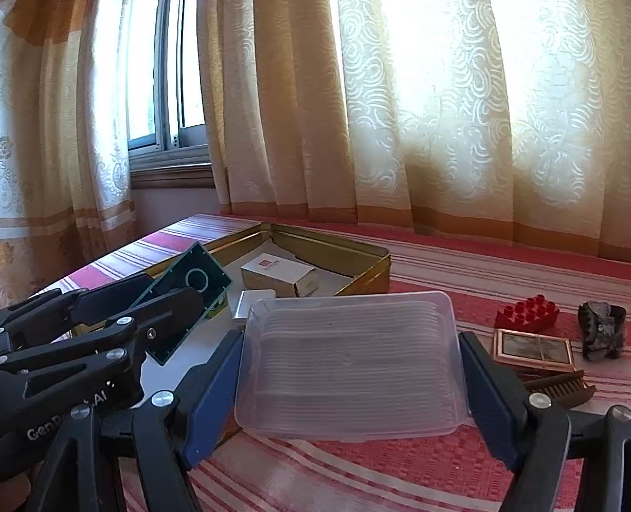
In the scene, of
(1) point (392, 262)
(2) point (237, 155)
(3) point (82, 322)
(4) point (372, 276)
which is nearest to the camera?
(3) point (82, 322)

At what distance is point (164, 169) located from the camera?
31.40 inches

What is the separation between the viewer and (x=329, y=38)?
1.324ft

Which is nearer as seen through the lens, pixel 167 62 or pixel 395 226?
pixel 395 226

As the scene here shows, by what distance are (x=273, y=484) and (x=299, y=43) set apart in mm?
545

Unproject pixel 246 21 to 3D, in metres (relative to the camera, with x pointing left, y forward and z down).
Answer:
(0.137, 0.441, -0.416)

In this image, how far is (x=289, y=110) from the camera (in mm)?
497

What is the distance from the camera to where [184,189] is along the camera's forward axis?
778 millimetres

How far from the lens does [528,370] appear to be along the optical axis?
0.615 ft

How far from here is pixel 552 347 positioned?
19.4 cm

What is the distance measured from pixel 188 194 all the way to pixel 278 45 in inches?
18.31

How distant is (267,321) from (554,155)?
1.447ft

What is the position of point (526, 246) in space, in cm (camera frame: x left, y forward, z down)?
(-32.4, 41.0, -1.3)

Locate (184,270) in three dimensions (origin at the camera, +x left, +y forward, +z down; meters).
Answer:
(0.069, 0.156, 0.008)

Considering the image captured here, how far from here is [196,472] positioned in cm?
15.2

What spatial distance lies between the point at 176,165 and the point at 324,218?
517mm

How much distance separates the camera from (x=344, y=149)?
19.06 inches

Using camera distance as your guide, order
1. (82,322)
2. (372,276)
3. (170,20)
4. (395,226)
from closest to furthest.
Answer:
(82,322) < (372,276) < (395,226) < (170,20)

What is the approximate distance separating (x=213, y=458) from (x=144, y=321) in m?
0.107

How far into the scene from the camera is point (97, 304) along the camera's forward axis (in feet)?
0.481

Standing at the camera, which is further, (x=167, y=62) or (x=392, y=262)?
(x=167, y=62)

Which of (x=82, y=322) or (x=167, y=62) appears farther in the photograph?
(x=167, y=62)

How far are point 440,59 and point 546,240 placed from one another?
318 mm
